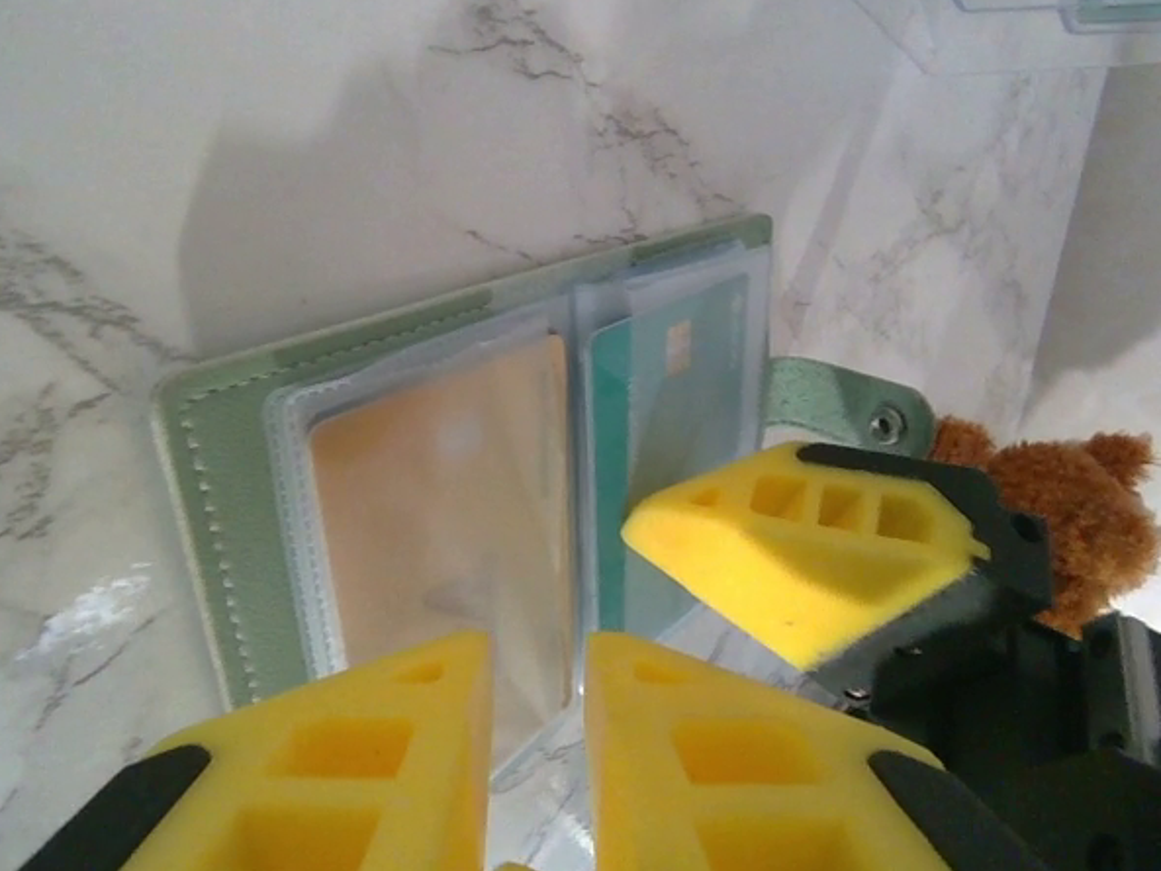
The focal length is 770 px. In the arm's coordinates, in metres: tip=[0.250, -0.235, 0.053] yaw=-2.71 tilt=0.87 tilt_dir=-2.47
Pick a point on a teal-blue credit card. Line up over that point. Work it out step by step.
Teal-blue credit card: pixel (666, 366)
Spot straight below the gripper: (360, 571)
Offset right in the picture ≈ 0.081 m
Offset up in the picture ≈ 0.018 m
Picture right, in the arm's axes = (cos(yaw), sin(yaw)) = (cos(-2.71), sin(-2.71)) = (-0.908, -0.418)
Picture up, in the arm's axes = (-sin(yaw), cos(yaw)) = (0.418, -0.908)
Move = offset right × picture right + offset up × picture up = 0.081 × (-0.908, -0.418) + 0.018 × (0.418, -0.908) = (-0.066, -0.050) m
Goal = tip + move = (0.250, -0.235) + (-0.066, -0.050) = (0.184, -0.285) m
Length of the move = √((-0.066)² + (-0.050)²) = 0.083 m
Already lined up (within 0.02 m)? 0.083 ≥ 0.02, so no
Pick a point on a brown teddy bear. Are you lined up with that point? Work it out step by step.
Brown teddy bear: pixel (1079, 486)
Spot straight below the gripper: (360, 571)
Offset right in the picture ≈ 0.403 m
Offset up in the picture ≈ -0.096 m, after correcting for the viewing angle (in raw pixels, the point is above the landing spot)
Picture right, in the arm's axes = (cos(yaw), sin(yaw)) = (cos(-2.71), sin(-2.71)) = (-0.908, -0.418)
Picture up, in the arm's axes = (-sin(yaw), cos(yaw)) = (0.418, -0.908)
Move = offset right × picture right + offset up × picture up = 0.403 × (-0.908, -0.418) + (-0.096) × (0.418, -0.908) = (-0.406, -0.081) m
Goal = tip + move = (0.250, -0.235) + (-0.406, -0.081) = (-0.156, -0.316) m
Length of the move = √((-0.406)² + (-0.081)²) = 0.414 m
Lined up (within 0.02 m)? 0.414 ≥ 0.02, so no
